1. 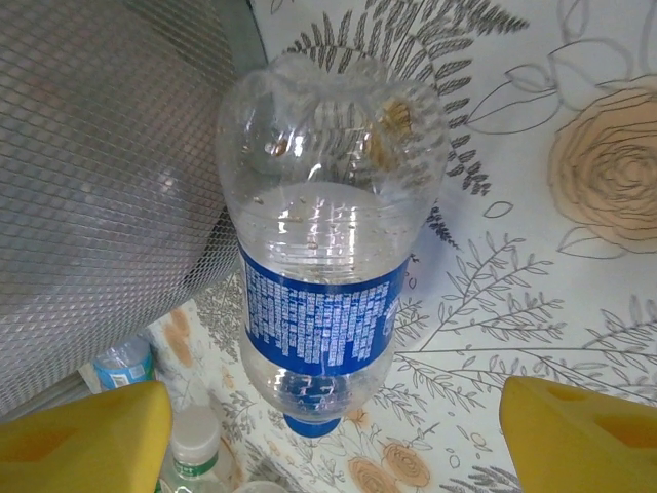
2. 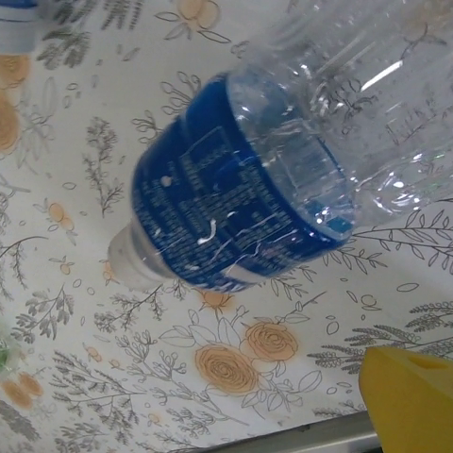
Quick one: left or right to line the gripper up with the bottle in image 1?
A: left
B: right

A

